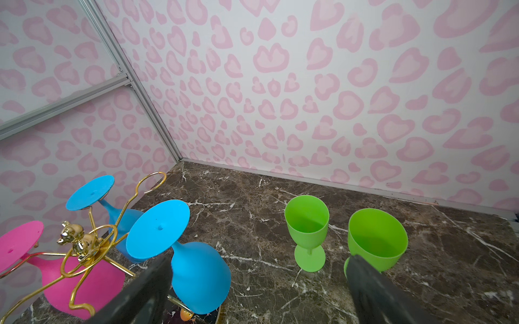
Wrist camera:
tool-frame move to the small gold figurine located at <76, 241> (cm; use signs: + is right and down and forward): -25.4, 12.0, 12.3
